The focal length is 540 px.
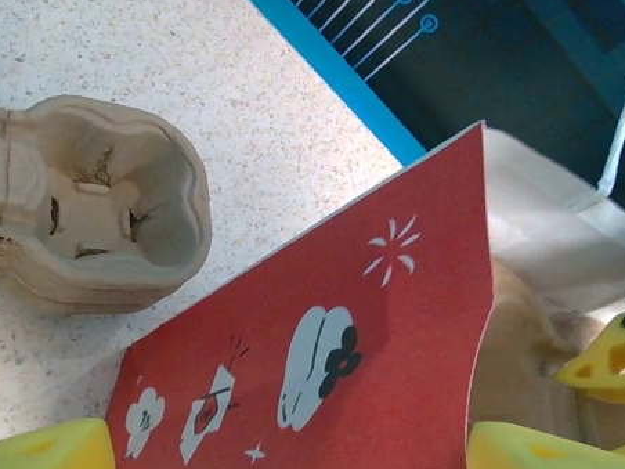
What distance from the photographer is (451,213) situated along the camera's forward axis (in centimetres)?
13.0

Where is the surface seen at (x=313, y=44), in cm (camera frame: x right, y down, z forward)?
(0.0, -20.3, 58.3)

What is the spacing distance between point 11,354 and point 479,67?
1.601ft

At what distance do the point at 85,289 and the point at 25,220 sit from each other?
0.041m

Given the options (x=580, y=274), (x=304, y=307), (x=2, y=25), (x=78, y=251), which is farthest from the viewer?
(x=2, y=25)

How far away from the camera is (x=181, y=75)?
1.460 feet

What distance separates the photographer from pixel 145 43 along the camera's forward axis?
43.5 centimetres

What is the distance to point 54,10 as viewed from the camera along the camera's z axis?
0.395 m

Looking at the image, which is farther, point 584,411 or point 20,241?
point 20,241

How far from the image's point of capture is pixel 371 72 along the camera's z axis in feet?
1.991

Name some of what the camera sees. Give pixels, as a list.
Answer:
- glossy red gift bag (322, 389)

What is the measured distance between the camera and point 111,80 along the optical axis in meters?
0.401

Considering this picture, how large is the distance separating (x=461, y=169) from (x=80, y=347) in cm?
26.4

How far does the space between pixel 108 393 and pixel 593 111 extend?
49.8 cm

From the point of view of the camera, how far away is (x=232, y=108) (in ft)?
1.531

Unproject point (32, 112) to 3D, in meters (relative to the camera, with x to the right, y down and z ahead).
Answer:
(-0.136, -0.059, 0.253)

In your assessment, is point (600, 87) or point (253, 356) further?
point (600, 87)

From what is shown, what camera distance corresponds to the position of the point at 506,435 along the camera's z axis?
0.083 metres
